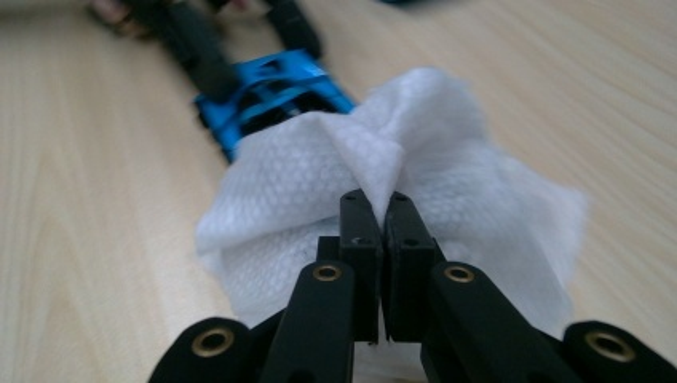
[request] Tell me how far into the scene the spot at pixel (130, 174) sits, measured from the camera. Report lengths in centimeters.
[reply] 17.3 cm
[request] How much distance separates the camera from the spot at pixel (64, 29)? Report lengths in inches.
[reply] 9.5 in
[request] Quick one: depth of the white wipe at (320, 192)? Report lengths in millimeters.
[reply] 98 mm
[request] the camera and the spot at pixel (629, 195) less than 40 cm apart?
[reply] Yes
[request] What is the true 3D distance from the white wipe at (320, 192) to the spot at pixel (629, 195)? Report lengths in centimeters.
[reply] 15.3 cm
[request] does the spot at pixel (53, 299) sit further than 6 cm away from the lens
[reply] Yes
